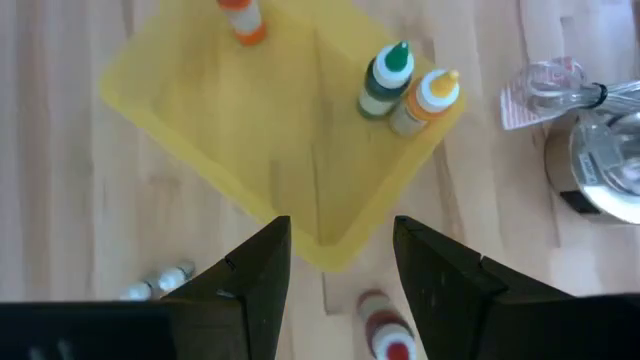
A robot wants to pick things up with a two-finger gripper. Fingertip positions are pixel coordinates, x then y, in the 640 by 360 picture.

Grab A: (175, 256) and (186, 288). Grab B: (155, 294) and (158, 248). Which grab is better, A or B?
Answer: A

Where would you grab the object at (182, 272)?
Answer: [[173, 255], [188, 288]]

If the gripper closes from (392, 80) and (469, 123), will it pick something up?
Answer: No

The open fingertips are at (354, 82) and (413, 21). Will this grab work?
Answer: No

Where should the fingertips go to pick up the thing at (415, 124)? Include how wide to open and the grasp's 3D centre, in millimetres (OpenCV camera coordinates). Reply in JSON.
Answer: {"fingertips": [[395, 137], [425, 43]], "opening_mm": 78, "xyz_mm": [71, -67, 246]}

